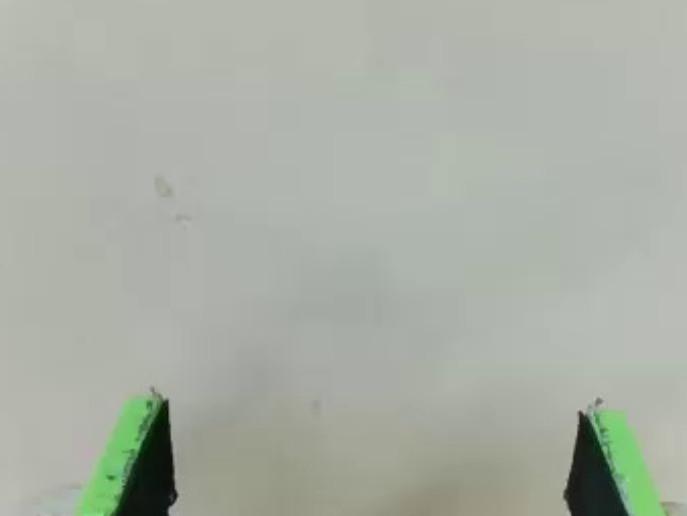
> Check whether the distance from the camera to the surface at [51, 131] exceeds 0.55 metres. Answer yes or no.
No
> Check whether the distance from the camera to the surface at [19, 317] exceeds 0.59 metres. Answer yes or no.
No
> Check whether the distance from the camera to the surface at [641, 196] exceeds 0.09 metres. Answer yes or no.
Yes
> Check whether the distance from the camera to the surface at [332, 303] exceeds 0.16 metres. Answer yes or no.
Yes
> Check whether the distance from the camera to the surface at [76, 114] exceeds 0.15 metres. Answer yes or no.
Yes
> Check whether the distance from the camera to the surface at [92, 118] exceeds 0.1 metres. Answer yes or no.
Yes
